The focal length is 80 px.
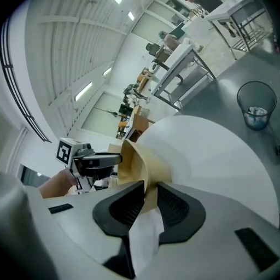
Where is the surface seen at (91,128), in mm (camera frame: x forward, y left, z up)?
(4159, 2593, 604)

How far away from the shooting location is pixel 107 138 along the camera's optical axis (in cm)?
420.5

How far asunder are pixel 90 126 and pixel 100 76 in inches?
117.03

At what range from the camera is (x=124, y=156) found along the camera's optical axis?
0.247 m

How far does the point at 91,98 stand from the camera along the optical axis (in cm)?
471.0

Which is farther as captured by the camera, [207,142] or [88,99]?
[88,99]

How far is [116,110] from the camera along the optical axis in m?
5.385

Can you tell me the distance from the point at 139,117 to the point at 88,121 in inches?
153.44

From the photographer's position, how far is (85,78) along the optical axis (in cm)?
283.8

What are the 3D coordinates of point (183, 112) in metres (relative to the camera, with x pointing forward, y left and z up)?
(1.017, -0.578, 0.389)

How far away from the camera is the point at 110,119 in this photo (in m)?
4.955

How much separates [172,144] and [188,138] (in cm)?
4.0

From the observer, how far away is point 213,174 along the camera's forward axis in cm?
7.9

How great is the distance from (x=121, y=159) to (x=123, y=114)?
18.177ft

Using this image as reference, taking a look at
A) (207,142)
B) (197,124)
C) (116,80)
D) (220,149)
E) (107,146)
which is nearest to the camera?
(220,149)

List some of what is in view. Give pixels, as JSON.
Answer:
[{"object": "wall", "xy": [101, 54]}, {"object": "wire bin", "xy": [256, 109]}]

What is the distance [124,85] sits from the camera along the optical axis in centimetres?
570.3

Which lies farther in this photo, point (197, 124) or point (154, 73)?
point (154, 73)
